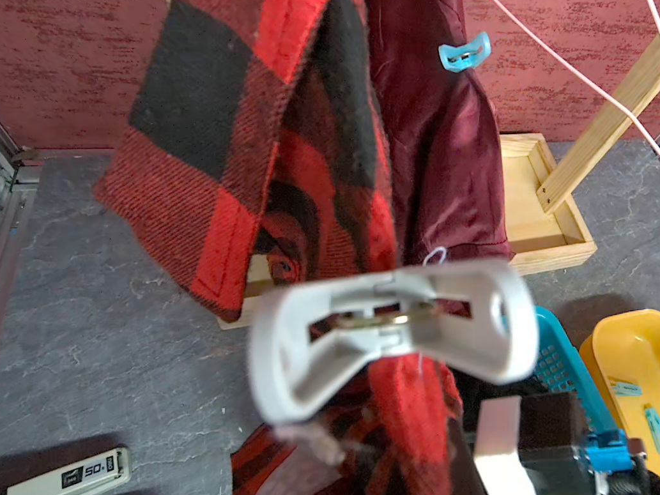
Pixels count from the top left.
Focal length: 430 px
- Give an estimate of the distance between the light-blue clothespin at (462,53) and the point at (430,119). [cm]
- 4 cm or so.
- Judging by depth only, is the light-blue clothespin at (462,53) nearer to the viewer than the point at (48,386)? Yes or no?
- yes
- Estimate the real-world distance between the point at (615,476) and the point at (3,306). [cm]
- It's about 67 cm.
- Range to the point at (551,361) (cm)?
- It's roughly 53 cm from the lens.
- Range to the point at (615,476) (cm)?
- The camera is 17 cm from the point at (615,476).
